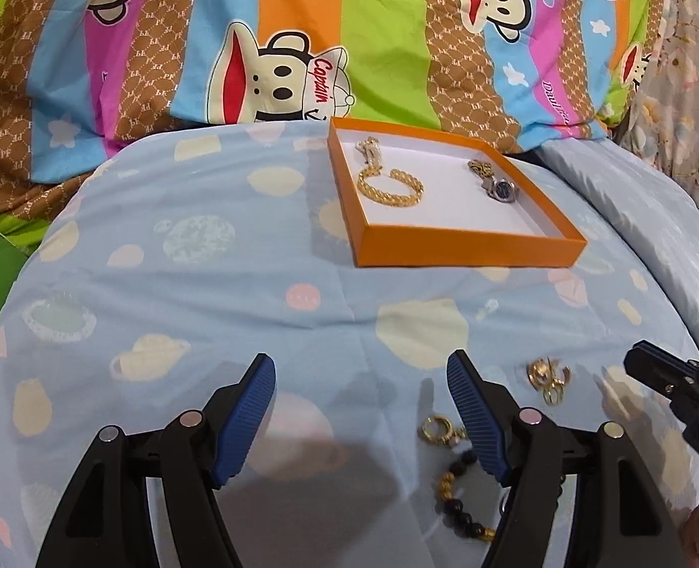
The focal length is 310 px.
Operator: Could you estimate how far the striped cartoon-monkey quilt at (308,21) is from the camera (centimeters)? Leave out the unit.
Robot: 33.7
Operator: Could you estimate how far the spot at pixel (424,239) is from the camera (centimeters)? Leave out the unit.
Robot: 18.4
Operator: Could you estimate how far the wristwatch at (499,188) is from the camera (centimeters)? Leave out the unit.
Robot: 29.2
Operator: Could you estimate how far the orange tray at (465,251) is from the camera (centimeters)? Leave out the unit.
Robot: 19.7
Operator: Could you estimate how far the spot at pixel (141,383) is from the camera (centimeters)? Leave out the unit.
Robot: 12.2
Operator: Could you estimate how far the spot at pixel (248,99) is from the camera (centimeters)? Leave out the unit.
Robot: 36.5
